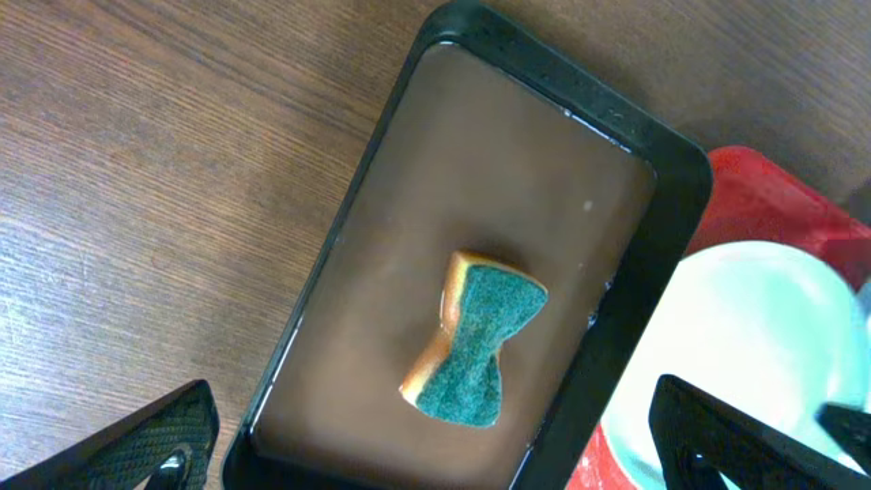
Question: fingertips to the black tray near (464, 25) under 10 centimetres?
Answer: Nope.

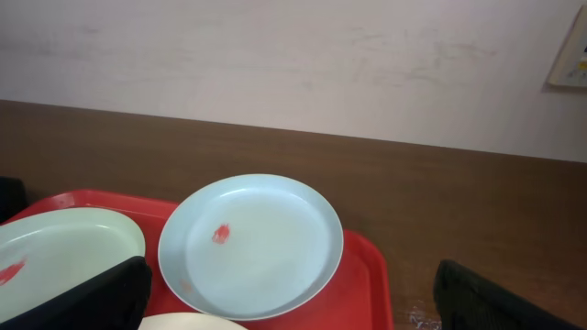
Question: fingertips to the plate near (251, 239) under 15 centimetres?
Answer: Nope.

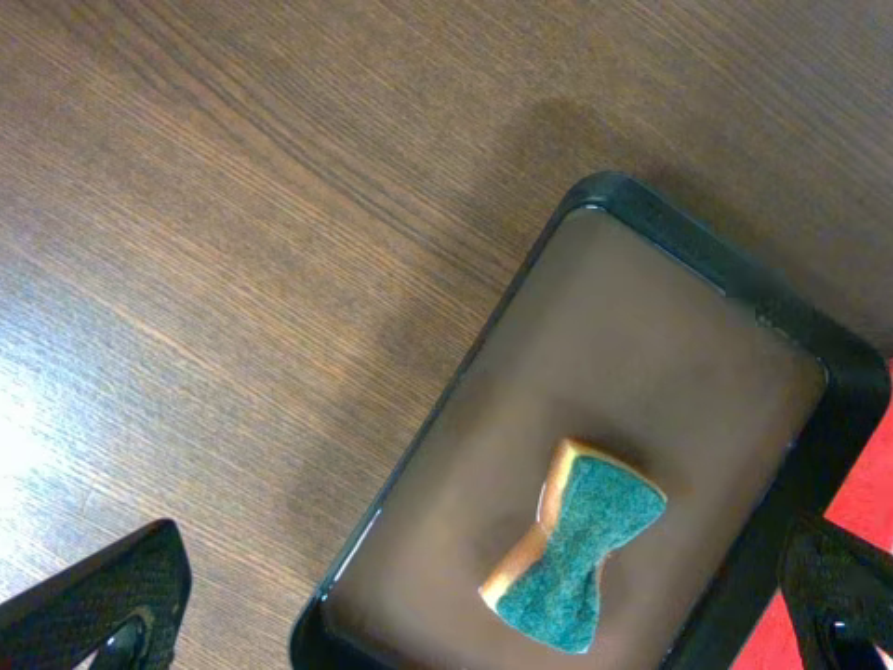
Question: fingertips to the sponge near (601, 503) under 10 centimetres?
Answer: Nope.

